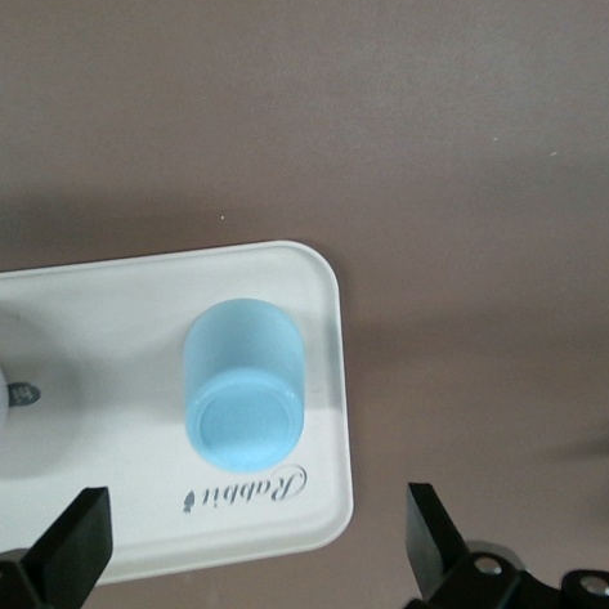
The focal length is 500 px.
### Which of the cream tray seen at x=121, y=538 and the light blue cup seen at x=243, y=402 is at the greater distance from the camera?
the cream tray

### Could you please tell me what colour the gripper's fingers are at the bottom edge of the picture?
The gripper's fingers are black.

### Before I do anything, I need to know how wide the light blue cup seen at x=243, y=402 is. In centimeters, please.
approximately 5.9 centimeters

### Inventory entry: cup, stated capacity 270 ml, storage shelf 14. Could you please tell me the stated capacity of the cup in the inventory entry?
The stated capacity of the cup is 270 ml.

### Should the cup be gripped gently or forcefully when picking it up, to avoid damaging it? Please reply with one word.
Gently

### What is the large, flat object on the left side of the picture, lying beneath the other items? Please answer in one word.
Tray

